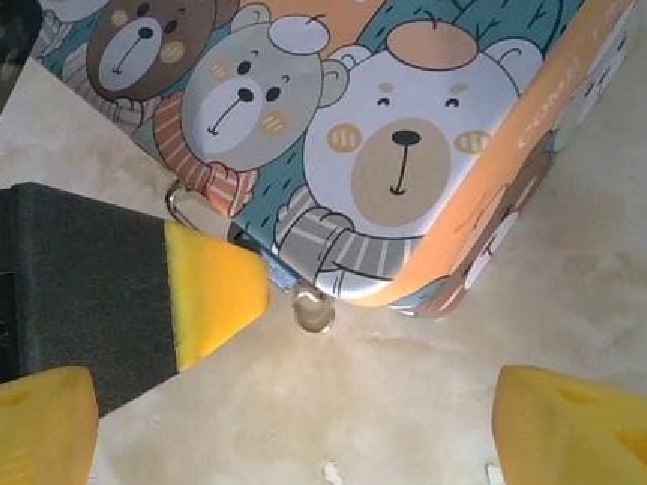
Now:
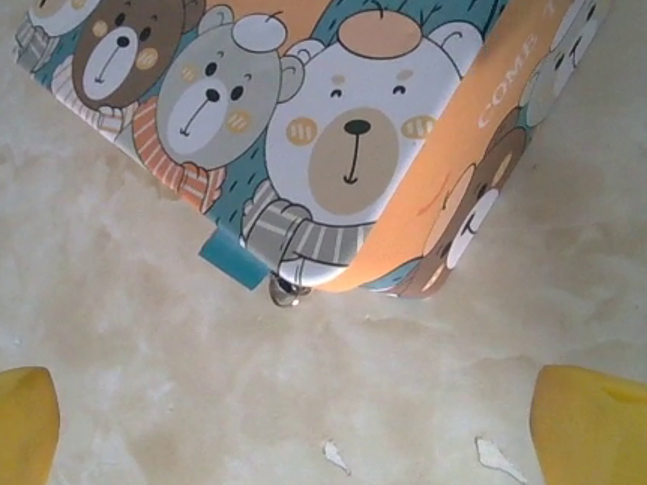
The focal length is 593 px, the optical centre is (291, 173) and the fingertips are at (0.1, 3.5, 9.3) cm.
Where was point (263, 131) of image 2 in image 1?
[301, 135]
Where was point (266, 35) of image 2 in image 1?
[307, 37]
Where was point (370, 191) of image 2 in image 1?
[418, 204]
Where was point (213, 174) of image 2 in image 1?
[244, 177]
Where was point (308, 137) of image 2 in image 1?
[351, 144]
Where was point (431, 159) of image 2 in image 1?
[480, 176]
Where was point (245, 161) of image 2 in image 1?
[280, 165]
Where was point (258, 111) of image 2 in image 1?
[297, 115]
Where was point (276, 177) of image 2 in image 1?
[315, 184]
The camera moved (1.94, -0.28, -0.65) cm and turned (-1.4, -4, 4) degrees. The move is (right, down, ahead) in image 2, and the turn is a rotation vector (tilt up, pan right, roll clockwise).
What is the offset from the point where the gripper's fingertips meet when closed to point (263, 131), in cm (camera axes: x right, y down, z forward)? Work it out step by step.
Same point in image 1: (301, 135)
Lens distortion: small
Without the rotation = (301, 135) rotated by (1.4, 4, -4) degrees = (339, 118)
Disparity in x = 339 - 263 = 76 px
Pixels from centre = 339 - 291 = 48 px
Depth = (focal length * move right - pixels from centre * move ahead) / disparity = (593 * 1.94 - 48 * (-0.65)) / 76 = (1150.42 - (-31.2)) / 76 = 1181.62 / 76 = 15.5 cm
Right of the camera = (x - centre x) * depth / focal length = (263 - 291) * 15.5 / 593 = -0.7 cm
Down from the camera = (y - centre y) * depth / focal length = (131 - 173) * 15.5 / 593 = -1.1 cm
From the fingertips = (right, down, depth) - fingertips = (-0.7, -1.1, 15.5) - (0.1, 3.5, 9.3) = (-0.8, -4.6, 6.2) cm
Would closing now pinch that exact spot? no
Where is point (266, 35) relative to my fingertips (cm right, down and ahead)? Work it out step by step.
Same point in image 1: (307, 37)
Lens distortion: small
Without the rotation = (307, 37) rotated by (1.4, 4, -4) degrees = (339, 19)
Disparity in x = 339 - 266 = 73 px
Pixels from centre = 339 - 291 = 48 px
Depth = (focal length * move right - pixels from centre * move ahead) / disparity = (593 * 1.94 - 48 * (-0.65)) / 73 = (1150.42 - (-31.2)) / 73 = 1181.62 / 73 = 16.2 cm
Right of the camera = (x - centre x) * depth / focal length = (266 - 291) * 16.2 / 593 = -0.7 cm
Down from the camera = (y - centre y) * depth / focal length = (35 - 173) * 16.2 / 593 = -3.8 cm
From the fingertips = (right, down, depth) - fingertips = (-0.7, -3.8, 16.2) - (0.1, 3.5, 9.3) = (-0.8, -7.3, 6.9) cm
Would closing now pinch that exact spot? no
